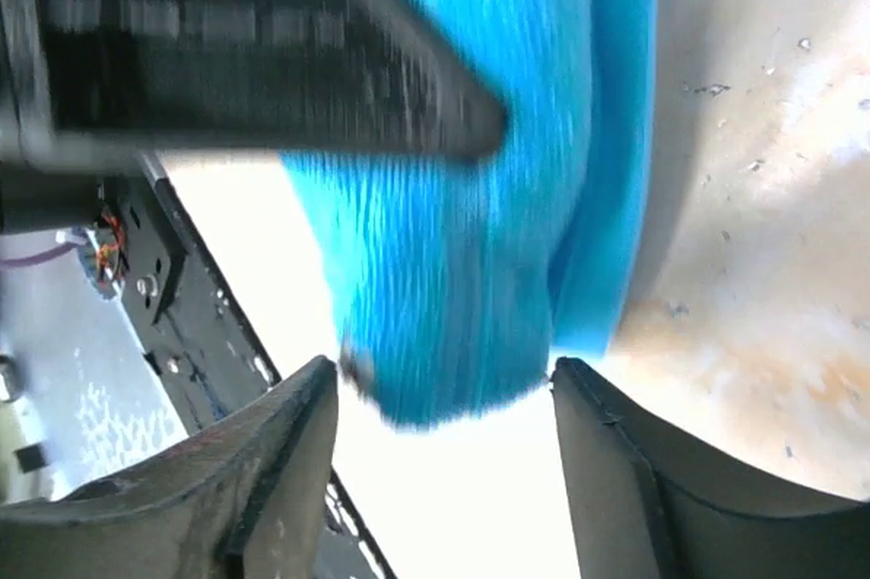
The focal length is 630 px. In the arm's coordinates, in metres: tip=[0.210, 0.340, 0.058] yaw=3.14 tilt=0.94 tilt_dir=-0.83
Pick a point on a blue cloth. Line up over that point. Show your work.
Blue cloth: at (482, 255)
Going straight down, the gripper lands at: (450, 368)
Gap right in the picture ≈ 0.017 m
Gap up in the picture ≈ 0.030 m
Picture right, in the arm's axes = (cos(yaw), sin(yaw)) = (cos(3.14), sin(3.14)) = (-1.000, 0.002)
Picture up, in the arm's axes = (-sin(yaw), cos(yaw)) = (-0.002, -1.000)
Move = gap right × picture right + gap up × picture up = 0.017 × (-1.000, 0.002) + 0.030 × (-0.002, -1.000) = (-0.017, -0.030) m
New position = tip + move = (0.210, 0.340) + (-0.017, -0.030) = (0.193, 0.310) m
Distance to move = √((-0.017)² + (-0.030)²) = 0.034 m
Lined up to begin with (within 0.02 m)? 0.034 ≥ 0.02, so no
